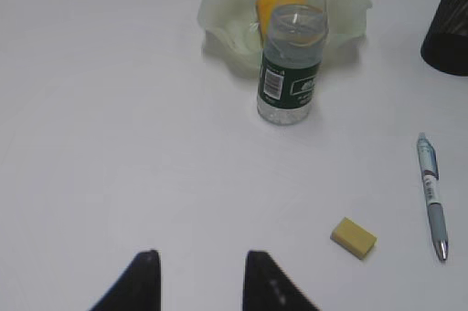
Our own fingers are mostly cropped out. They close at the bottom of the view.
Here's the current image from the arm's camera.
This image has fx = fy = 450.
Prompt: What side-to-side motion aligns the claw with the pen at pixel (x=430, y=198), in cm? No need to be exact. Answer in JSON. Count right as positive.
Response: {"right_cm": 21}

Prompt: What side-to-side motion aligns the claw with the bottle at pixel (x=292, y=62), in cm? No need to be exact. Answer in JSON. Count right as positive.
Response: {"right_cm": 9}

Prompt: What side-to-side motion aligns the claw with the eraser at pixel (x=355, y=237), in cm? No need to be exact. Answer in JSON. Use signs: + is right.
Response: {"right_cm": 14}

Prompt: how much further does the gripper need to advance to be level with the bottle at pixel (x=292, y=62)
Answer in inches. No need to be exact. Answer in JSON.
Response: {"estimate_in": 13}

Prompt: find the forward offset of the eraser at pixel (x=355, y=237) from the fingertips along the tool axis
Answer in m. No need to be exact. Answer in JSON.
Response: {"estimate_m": 0.24}

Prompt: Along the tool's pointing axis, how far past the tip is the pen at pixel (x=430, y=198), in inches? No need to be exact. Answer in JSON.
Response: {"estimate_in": 11}

